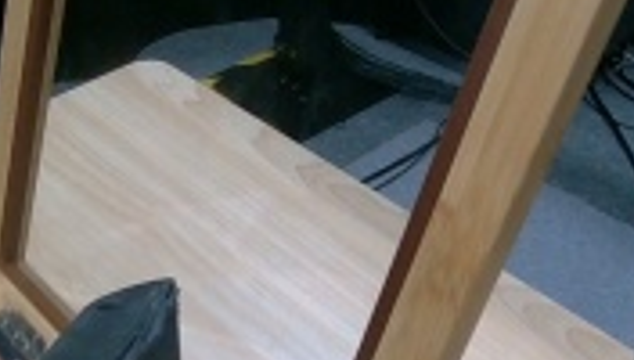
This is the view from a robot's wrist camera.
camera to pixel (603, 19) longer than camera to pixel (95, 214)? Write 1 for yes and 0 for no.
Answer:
0
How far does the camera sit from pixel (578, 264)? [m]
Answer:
1.358 metres from the camera.
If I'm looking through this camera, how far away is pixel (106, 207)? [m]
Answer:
Somewhere near 0.302 metres.
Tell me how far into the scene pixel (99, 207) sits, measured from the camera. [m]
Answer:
I'd say 0.305 metres.
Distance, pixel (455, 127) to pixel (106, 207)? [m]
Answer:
0.164 metres or so.
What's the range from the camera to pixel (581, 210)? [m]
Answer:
It's roughly 1.463 metres from the lens.
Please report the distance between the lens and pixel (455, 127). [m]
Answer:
0.184 metres.
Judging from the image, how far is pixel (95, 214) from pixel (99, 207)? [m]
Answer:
They're about 0.004 metres apart.
